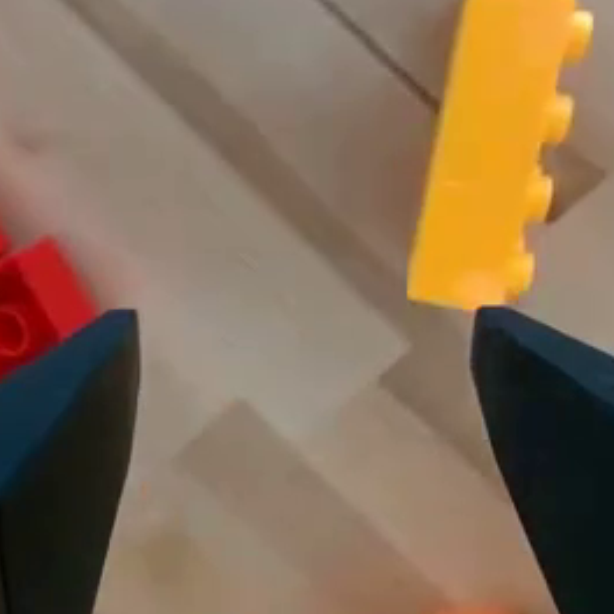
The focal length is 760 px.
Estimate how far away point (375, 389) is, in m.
0.192
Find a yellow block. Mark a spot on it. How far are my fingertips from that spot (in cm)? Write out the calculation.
Where the fingertips would meet: pixel (327, 350), depth ~ 10.9 cm
Yellow block: pixel (503, 145), depth ~ 14.4 cm
Ahead = object depth - fingertip depth = 14.4 - 10.9 = 3.5 cm
Right of the fingertips ~ 3.7 cm
Down from the fingertips ~ -3.3 cm
Distance = sqrt(ahead**2 + right**2 + down**2) = sqrt(3.5**2 + 3.7**2 + (-3.3)**2) = 6.1 cm
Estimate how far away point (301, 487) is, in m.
0.203
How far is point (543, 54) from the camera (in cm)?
14.0
